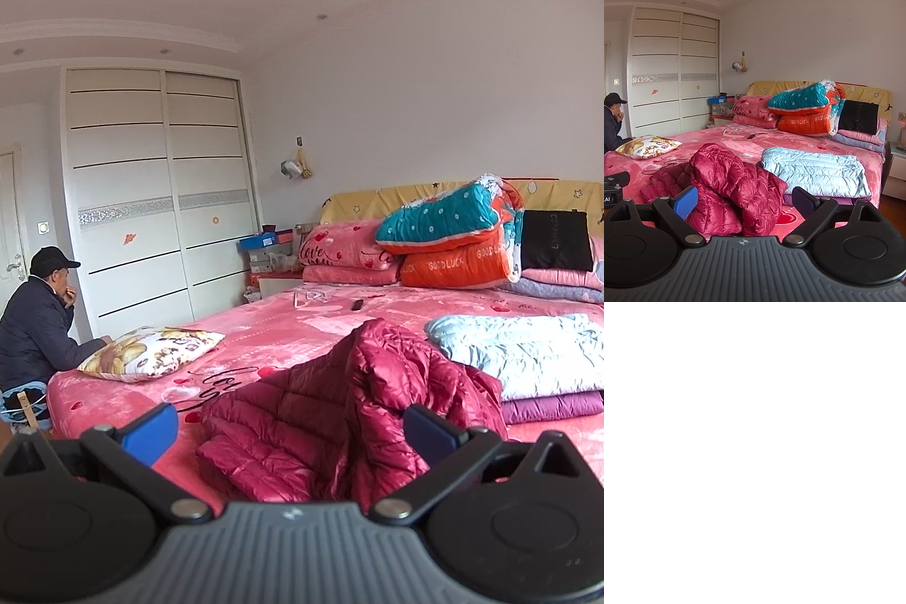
- camera range to the pink bed @ (276, 330): 121.6 centimetres.
- the folded light-blue puffer garment @ (526, 354) distance from lens: 51.9 centimetres.
- camera range gap the dark jacket @ (39, 320) over the floral pillow @ (150, 354): 20.4 centimetres.
- camera depth of point (308, 197): 251.5 centimetres.
- depth reading for point (40, 222): 189.7 centimetres.
- true distance the dark jacket @ (39, 320) to the pink bed @ (276, 330): 93.8 centimetres.
